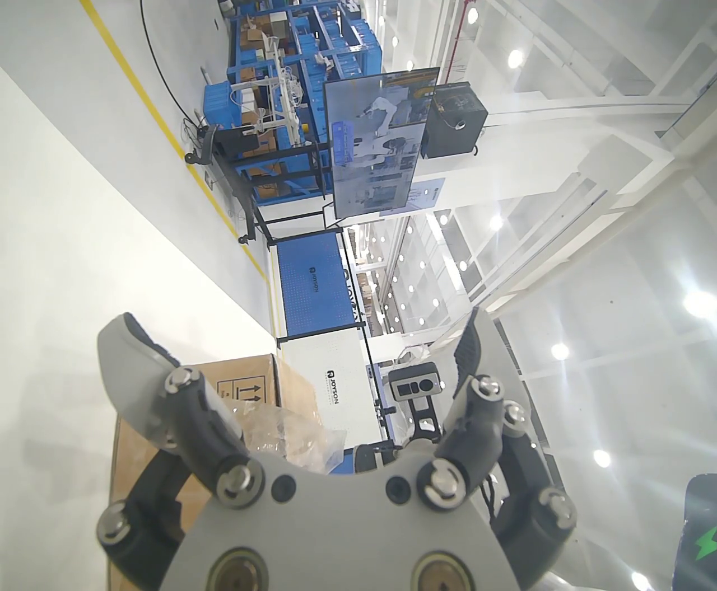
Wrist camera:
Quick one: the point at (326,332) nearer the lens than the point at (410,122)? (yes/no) No.
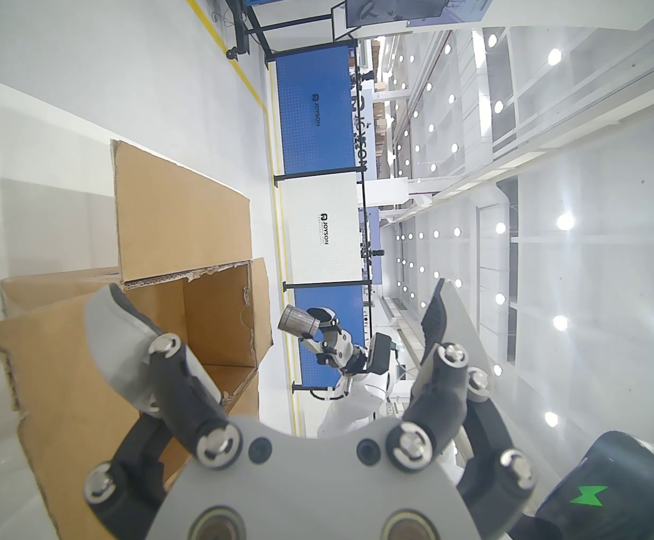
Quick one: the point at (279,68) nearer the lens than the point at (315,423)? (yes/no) Yes.
